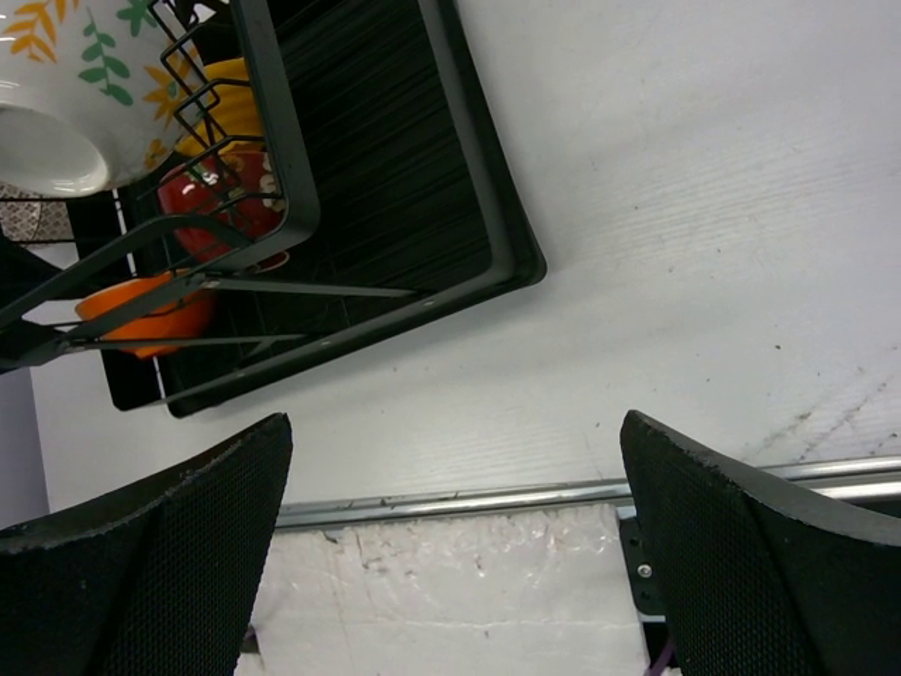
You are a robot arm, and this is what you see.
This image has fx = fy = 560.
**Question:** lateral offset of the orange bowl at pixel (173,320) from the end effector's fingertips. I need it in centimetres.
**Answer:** left: 24.0 cm

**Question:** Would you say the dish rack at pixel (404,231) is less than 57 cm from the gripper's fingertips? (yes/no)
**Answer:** yes

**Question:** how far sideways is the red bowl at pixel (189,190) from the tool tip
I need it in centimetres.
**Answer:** left: 19.1 cm

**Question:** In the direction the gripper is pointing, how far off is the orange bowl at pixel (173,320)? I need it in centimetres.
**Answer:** 22.9 cm

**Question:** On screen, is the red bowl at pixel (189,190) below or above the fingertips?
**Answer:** above

